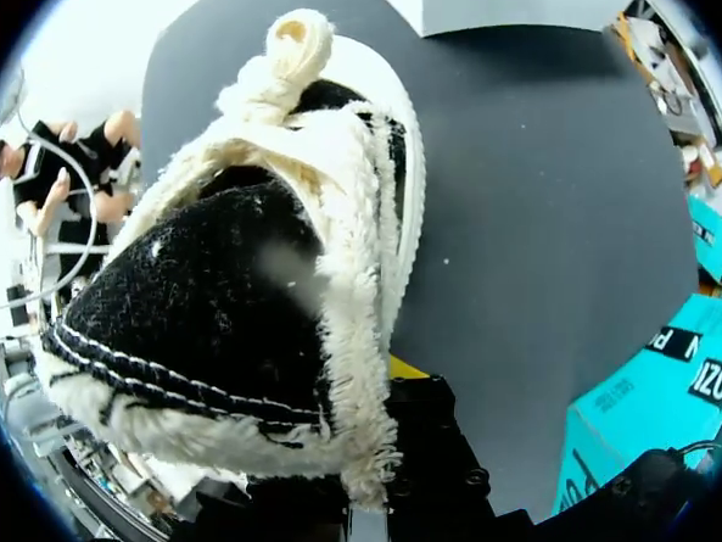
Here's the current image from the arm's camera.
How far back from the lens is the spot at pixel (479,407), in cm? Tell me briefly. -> The distance between the lens and the spot at pixel (479,407) is 18.8 centimeters.
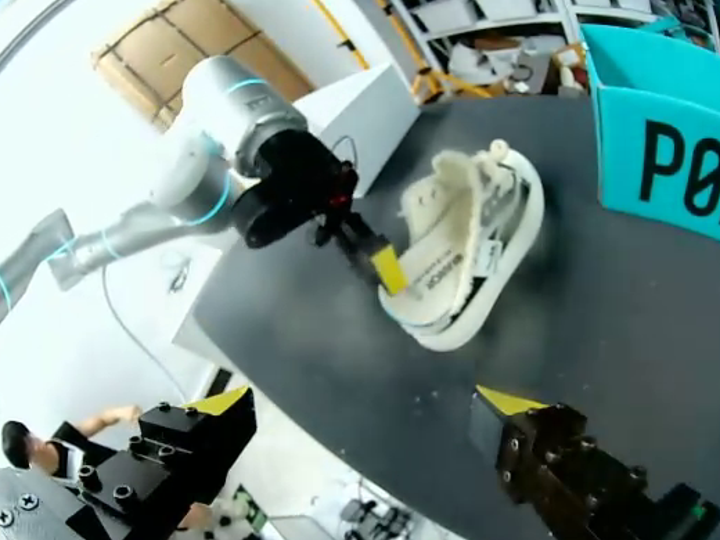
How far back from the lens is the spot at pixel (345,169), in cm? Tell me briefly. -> The distance between the lens and the spot at pixel (345,169) is 24.3 centimeters.
